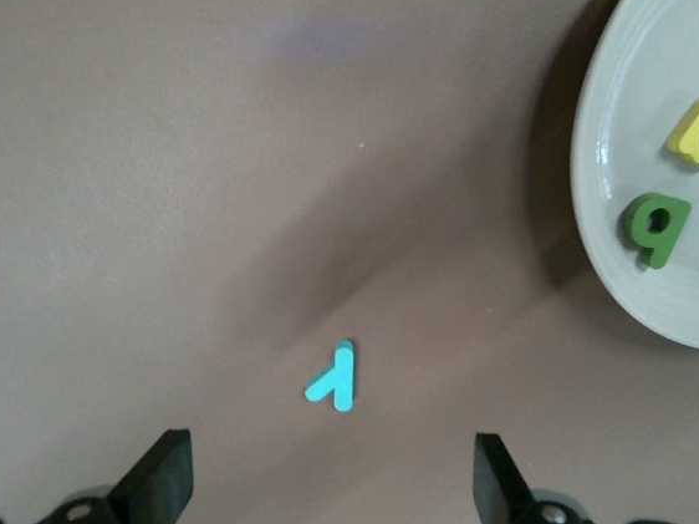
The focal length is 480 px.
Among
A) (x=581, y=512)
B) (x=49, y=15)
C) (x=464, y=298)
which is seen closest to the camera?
(x=49, y=15)

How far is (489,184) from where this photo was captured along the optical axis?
20.8cm

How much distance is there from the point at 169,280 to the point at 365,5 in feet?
0.458

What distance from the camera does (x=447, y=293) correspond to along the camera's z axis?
0.733 feet

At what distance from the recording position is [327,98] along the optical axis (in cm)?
19.4

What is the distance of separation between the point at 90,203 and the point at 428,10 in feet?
0.515

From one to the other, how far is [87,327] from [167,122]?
0.101 m

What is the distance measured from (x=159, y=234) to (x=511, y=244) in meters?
0.155

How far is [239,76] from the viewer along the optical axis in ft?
0.623

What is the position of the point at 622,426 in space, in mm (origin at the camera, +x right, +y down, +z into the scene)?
(149, 90, 254)

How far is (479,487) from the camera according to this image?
137 millimetres

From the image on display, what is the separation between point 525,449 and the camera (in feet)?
0.838

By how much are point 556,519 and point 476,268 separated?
5.20 inches

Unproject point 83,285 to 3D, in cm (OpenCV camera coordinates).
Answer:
(-11.6, 1.0, 21.5)

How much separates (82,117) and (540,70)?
184 mm

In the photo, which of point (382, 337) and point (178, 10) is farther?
point (382, 337)

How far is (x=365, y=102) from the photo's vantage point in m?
0.195

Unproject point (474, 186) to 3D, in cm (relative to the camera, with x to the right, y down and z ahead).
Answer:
(5.4, -3.3, 20.8)

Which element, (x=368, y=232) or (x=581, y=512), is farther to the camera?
(x=581, y=512)

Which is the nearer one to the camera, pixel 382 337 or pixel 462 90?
pixel 462 90

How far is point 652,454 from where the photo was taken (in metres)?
0.261

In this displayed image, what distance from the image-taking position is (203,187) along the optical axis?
0.203 metres

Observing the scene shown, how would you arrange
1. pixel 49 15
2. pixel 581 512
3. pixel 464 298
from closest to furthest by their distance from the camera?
1. pixel 49 15
2. pixel 464 298
3. pixel 581 512
